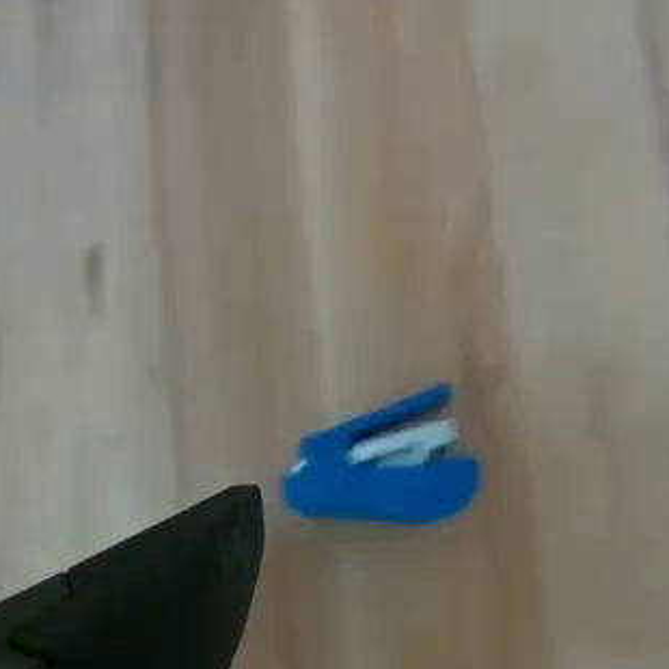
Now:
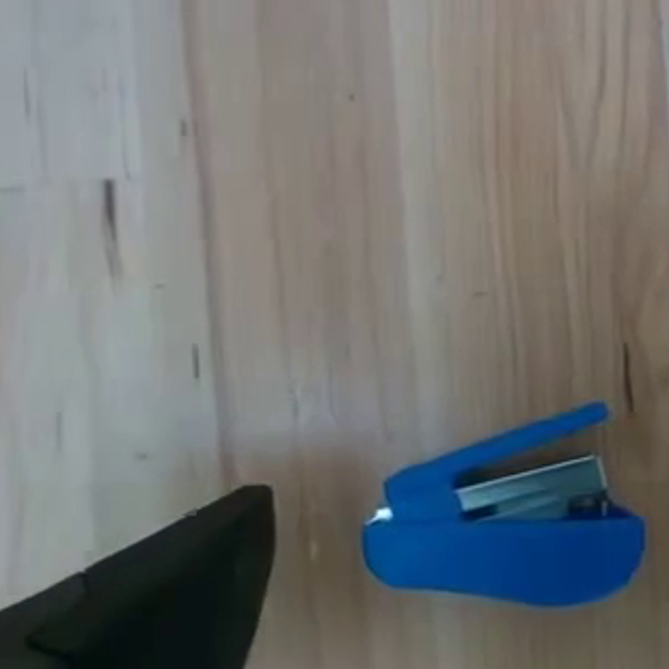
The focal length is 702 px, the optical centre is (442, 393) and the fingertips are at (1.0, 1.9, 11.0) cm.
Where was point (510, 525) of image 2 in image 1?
[389, 470]
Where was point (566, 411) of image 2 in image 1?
[428, 389]
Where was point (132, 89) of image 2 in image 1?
[112, 183]
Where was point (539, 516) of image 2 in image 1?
[409, 462]
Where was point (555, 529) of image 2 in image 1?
[420, 471]
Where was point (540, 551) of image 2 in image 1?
[410, 486]
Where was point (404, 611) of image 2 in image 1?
[313, 533]
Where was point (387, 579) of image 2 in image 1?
[302, 511]
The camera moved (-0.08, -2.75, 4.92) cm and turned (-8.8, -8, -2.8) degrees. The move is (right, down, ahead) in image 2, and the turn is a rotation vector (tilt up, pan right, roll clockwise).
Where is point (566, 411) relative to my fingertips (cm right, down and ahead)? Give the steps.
In image 1: (428, 389)
Lens distortion: small
Without the rotation = (428, 389) rotated by (8.8, 8, 2.8) degrees = (530, 281)
Disparity in y = 281 - 411 = -130 px
Pixels from centre = 281 - 393 = -112 px
Depth = (focal length * move down - pixels from centre * move ahead) / disparity = (702 * (-2.75) - (-112) * 4.92) / (-130) = (-1930.5 - (-551.04)) / (-130) = -1379.46 / (-130) = 10.6 cm
Right of the camera = (x - centre x) * depth / focal length = (566 - 442) * 10.6 / 702 = 1.9 cm
Down from the camera = (y - centre y) * depth / focal length = (411 - 393) * 10.6 / 702 = 0.3 cm
Offset = (right, down, depth) - fingertips = (1.9, 0.3, 10.6) - (1.0, 1.9, 11.0) = (0.9, -1.6, -0.4) cm
Would the fingertips close on that exact spot? maybe
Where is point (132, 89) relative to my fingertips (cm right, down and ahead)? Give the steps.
In image 1: (112, 183)
Lens distortion: small
Without the rotation = (112, 183) rotated by (8.8, 8, 2.8) degrees = (222, 60)
Disparity in x = 222 - 132 = 90 px
Pixels from centre = 222 - 442 = -220 px
Depth = (focal length * move right - pixels from centre * move ahead) / disparity = (702 * (-0.08) - (-220) * 4.92) / 90 = (-56.16 - (-1082.4)) / 90 = 1026.24 / 90 = 11.4 cm
Right of the camera = (x - centre x) * depth / focal length = (132 - 442) * 11.4 / 702 = -5.0 cm
Down from the camera = (y - centre y) * depth / focal length = (89 - 393) * 11.4 / 702 = -4.9 cm
Offset = (right, down, depth) - fingertips = (-5.0, -4.9, 11.4) - (1.0, 1.9, 11.0) = (-6.0, -6.8, 0.4) cm
Would the fingertips close on that exact spot? no
